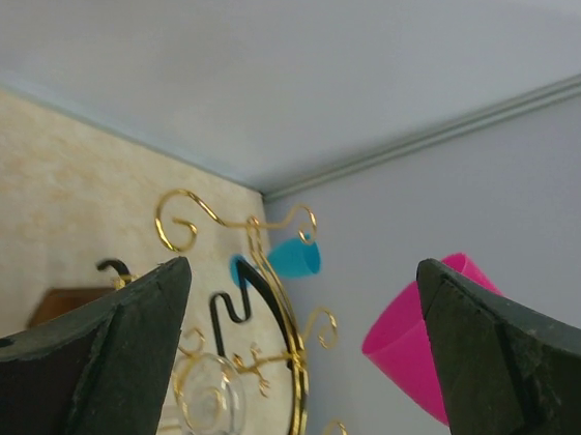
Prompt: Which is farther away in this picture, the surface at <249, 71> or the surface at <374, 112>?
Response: surface at <374, 112>

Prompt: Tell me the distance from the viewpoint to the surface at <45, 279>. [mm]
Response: 478

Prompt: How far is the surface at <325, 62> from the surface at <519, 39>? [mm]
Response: 324

